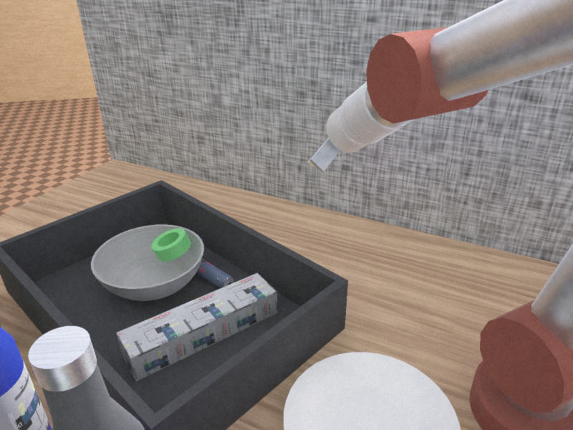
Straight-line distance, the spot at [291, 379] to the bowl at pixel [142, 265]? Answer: 28.7 cm
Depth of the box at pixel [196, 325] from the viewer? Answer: 52.9 cm
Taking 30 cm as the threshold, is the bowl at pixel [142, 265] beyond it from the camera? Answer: Yes
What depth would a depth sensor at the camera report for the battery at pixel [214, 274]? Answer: 63.7 cm
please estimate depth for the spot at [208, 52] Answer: 79.7 cm
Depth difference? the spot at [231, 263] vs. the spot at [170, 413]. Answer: 29.9 cm
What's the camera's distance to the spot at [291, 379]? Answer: 51.3 cm
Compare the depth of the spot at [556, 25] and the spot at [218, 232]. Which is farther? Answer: The spot at [218, 232]
